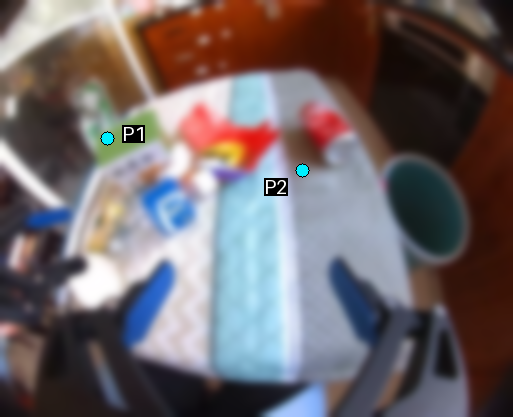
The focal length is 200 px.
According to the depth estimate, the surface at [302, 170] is 0.273 m from the camera.
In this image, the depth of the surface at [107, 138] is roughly 0.210 m.
